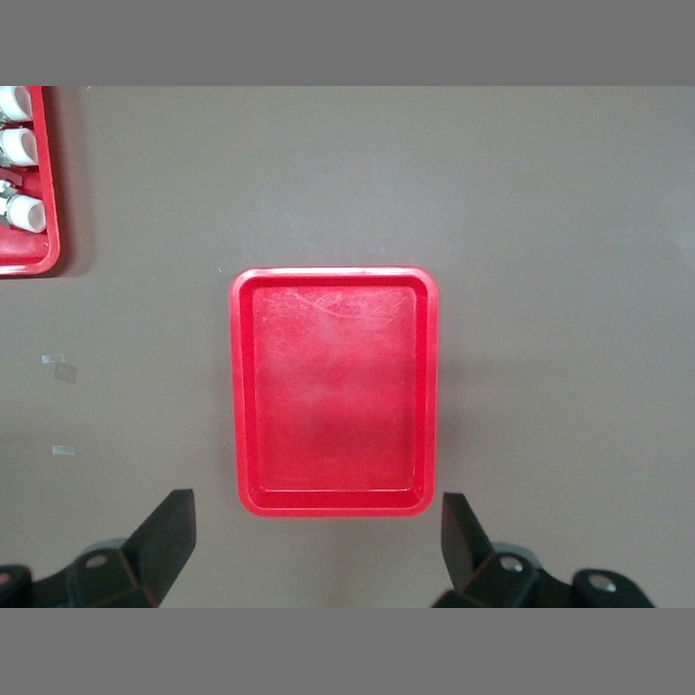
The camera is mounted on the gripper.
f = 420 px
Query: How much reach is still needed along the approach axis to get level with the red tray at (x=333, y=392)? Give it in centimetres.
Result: 41.1 cm
